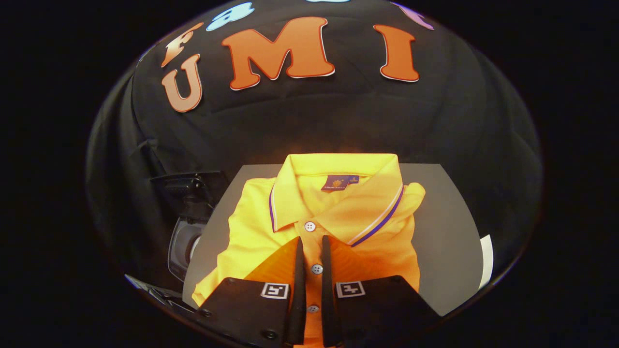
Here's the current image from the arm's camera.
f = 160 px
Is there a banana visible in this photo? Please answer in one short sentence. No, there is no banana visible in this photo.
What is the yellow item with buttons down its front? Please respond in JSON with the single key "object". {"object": "collared shirt"}
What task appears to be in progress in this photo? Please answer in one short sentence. A gripper appears to be handling or folding a garment.
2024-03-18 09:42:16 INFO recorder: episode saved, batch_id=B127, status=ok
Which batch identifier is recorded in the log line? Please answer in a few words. Batch identifier B127
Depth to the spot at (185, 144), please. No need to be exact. The scene depth at the spot at (185, 144) is 68 centimetres.
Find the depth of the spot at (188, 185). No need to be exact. From the lens, the spot at (188, 185) is about 33 centimetres away.
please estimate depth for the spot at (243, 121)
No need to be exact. From the lens, the spot at (243, 121) is about 56 centimetres away.
